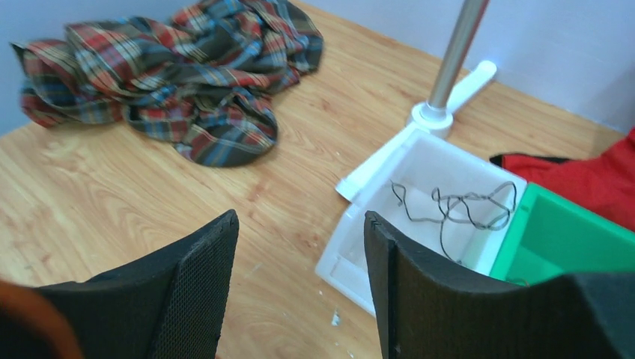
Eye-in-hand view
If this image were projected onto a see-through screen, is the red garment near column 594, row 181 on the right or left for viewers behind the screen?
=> Left
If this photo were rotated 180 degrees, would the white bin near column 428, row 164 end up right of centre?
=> No
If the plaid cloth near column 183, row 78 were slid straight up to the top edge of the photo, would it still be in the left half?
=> Yes
